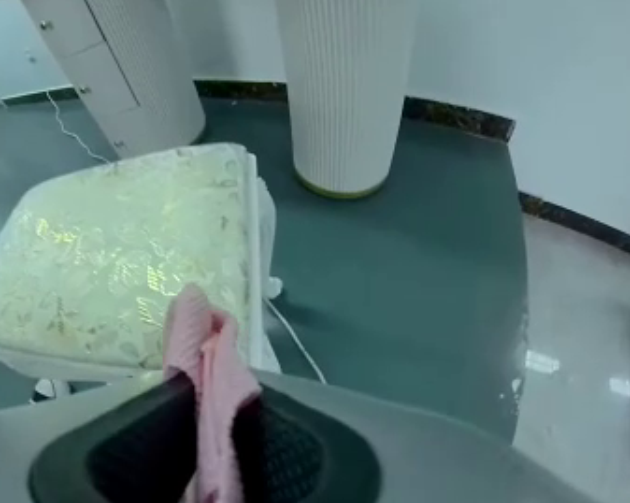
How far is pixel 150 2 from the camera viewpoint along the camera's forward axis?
0.517 meters

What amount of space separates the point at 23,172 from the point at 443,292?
1892 mm

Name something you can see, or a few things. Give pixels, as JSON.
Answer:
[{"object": "pink cloth", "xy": [208, 382]}]

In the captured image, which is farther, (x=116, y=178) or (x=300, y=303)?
(x=300, y=303)

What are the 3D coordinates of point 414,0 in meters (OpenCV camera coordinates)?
(0.217, -0.434, 0.418)

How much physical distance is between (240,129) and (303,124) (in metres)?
0.445

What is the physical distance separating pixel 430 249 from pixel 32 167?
1.803 metres

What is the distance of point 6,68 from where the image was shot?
1.072 metres

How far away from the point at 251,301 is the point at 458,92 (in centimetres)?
103.8

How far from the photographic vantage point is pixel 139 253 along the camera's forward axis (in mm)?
207

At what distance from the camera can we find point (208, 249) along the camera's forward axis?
8.51 inches

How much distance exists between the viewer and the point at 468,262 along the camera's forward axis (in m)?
0.731

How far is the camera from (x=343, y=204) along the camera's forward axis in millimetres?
810

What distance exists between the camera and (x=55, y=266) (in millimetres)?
193

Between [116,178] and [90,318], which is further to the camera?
[116,178]

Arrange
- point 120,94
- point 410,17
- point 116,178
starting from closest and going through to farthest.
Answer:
point 116,178, point 410,17, point 120,94

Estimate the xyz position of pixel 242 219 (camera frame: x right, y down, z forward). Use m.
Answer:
(-0.065, -0.029, 0.248)

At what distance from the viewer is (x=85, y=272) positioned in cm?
19.3
